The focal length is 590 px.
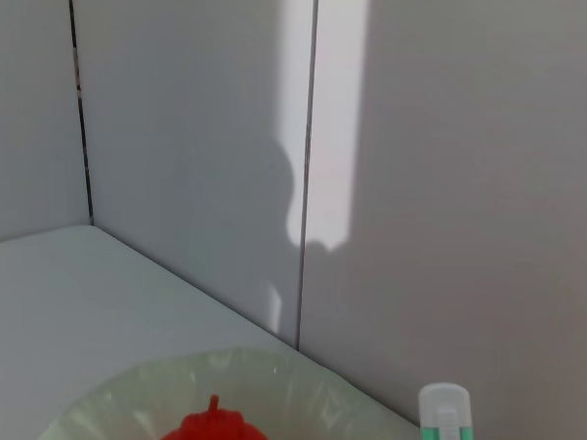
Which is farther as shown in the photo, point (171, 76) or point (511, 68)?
point (171, 76)

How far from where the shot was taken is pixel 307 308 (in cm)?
52.5

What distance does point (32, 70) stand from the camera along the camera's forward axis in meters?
0.71

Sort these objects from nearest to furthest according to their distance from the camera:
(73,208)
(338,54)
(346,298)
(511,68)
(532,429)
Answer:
(511,68) → (532,429) → (338,54) → (346,298) → (73,208)

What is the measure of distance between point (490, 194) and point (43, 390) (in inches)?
14.85

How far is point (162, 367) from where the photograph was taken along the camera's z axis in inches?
16.81

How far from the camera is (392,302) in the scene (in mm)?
446

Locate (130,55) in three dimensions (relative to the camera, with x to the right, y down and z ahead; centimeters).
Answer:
(-17.4, -17.7, 64.4)

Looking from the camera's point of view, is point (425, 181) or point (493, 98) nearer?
point (493, 98)

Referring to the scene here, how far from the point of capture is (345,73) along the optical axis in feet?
1.40

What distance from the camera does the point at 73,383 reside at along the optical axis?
49.3cm

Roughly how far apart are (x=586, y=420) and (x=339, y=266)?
20.5cm

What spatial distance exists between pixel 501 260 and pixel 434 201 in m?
0.06

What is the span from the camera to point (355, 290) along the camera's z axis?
47.3cm

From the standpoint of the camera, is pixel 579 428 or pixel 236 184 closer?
pixel 579 428

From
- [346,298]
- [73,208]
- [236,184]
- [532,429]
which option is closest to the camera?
[532,429]

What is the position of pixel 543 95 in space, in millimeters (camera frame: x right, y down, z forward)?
(137, -69, 326)

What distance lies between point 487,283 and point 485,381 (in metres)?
0.07

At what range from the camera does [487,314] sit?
1.264 ft

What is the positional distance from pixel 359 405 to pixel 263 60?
281 millimetres

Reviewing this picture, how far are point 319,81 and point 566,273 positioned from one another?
22.1cm

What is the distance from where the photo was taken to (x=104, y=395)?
0.40 meters

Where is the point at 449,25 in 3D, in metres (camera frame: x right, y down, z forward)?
(0.094, -0.117, 0.357)
